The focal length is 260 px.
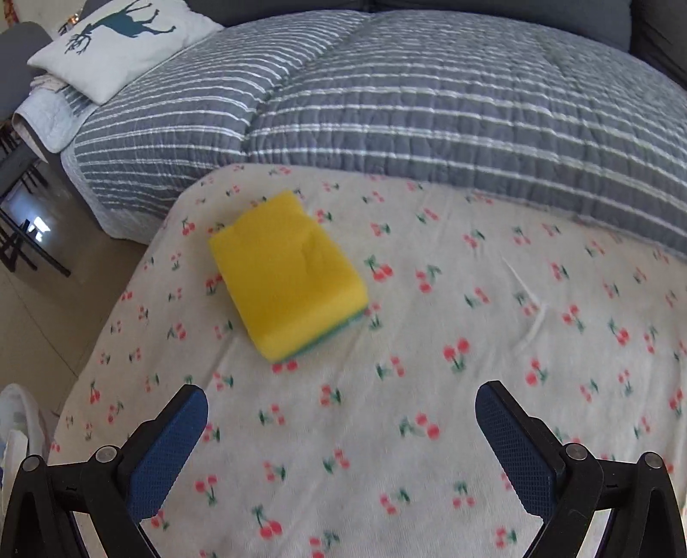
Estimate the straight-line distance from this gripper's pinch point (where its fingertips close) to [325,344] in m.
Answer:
0.03

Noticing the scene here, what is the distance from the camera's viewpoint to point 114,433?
146 millimetres

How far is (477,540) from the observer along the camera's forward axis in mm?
98

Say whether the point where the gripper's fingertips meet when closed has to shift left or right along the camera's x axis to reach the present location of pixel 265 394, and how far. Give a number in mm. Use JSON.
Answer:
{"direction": "left", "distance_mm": 42}

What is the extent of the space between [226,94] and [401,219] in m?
0.26

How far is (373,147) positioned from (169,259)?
18.1 centimetres

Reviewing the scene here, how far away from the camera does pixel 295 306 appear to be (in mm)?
138

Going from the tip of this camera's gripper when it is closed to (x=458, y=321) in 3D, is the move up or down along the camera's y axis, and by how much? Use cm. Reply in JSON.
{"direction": "up", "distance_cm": 2.0}

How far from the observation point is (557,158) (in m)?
0.17

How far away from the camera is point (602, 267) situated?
15.1 centimetres

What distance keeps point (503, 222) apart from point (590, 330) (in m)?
0.09

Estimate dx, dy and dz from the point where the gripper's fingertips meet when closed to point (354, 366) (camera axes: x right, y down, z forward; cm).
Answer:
(0.3, 0.1, 2.2)

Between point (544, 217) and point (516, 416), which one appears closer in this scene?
point (516, 416)

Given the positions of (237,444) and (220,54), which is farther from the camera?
(220,54)

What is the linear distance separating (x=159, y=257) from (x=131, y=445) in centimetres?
19.0

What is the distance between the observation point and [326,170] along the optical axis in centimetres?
23.2

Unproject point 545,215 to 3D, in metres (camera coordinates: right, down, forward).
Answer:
(0.135, -0.050, 0.176)

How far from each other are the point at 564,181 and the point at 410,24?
38.4cm

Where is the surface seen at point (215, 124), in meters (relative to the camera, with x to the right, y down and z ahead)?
(-0.135, -0.171, 0.273)

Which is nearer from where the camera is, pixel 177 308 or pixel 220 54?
pixel 177 308

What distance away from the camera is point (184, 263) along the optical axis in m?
0.21

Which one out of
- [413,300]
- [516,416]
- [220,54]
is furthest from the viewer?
[220,54]

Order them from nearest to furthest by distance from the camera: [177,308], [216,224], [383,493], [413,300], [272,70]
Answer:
1. [383,493]
2. [413,300]
3. [177,308]
4. [216,224]
5. [272,70]

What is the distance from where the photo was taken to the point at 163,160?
31.4 centimetres

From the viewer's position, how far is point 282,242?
0.519ft

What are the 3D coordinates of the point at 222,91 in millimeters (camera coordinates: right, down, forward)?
(-138, -223, 283)

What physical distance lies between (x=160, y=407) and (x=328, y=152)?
22.5 cm
